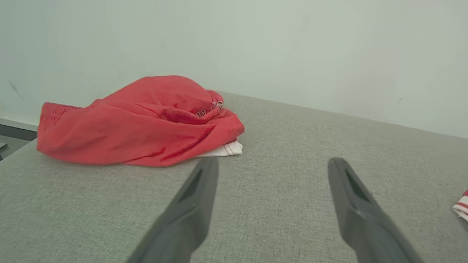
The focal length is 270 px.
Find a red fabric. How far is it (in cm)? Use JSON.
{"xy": [161, 122], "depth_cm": 27.9}
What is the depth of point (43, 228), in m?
0.217
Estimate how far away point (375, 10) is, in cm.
56.5
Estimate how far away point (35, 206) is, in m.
0.234
